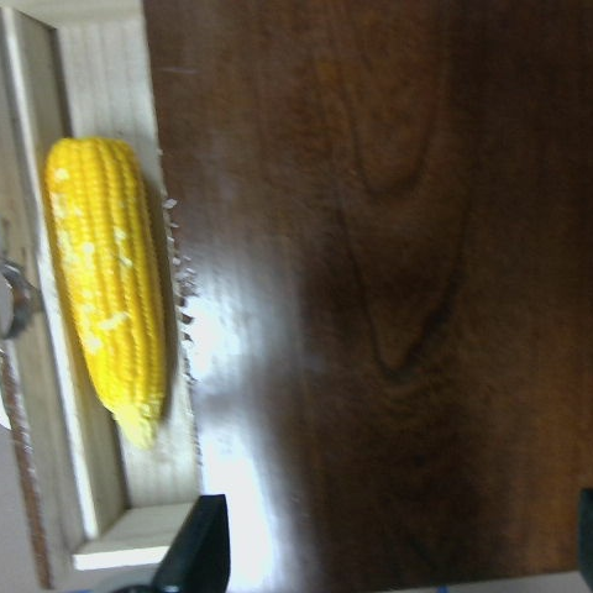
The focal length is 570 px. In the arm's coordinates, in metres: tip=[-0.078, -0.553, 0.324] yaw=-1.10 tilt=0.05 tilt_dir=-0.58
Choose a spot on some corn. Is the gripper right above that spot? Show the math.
Corn: at (96, 209)
Where the gripper would land: (369, 395)
Error right in the image ~ -0.140 m
Error up in the image ~ 0.095 m
Image right, in the arm's axes = (cos(yaw), sin(yaw)) = (cos(-1.10), sin(-1.10)) = (0.454, -0.891)
Image up, in the arm's axes = (-sin(yaw), cos(yaw)) = (0.891, 0.454)
Move = error right * image right + error up * image up = -0.140 * (0.454, -0.891) + 0.095 * (0.891, 0.454) = (0.021, 0.168) m
Target = tip + move = (-0.078, -0.553) + (0.021, 0.168) = (-0.057, -0.385) m
Length of the move = sqrt(0.021**2 + 0.168**2) = 0.169 m
Lined up (within 0.02 m)? 0.169 >= 0.02, so no
